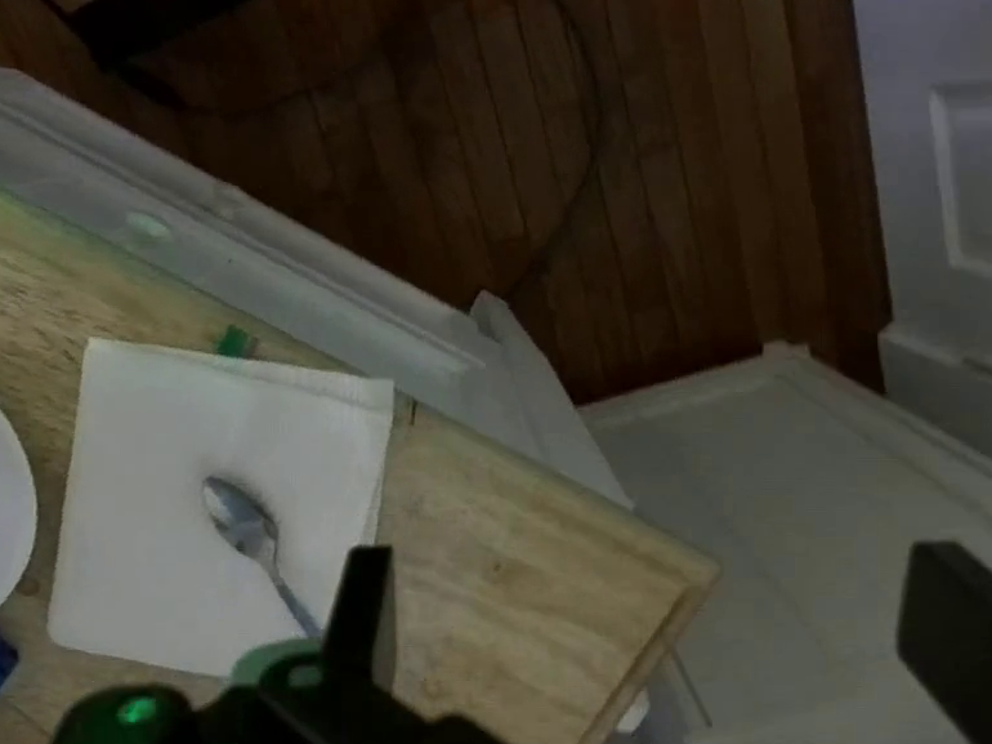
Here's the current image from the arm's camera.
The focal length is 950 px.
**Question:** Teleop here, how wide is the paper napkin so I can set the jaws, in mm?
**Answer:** roughly 153 millimetres

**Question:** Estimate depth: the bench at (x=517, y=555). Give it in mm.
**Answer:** Approximately 498 millimetres.

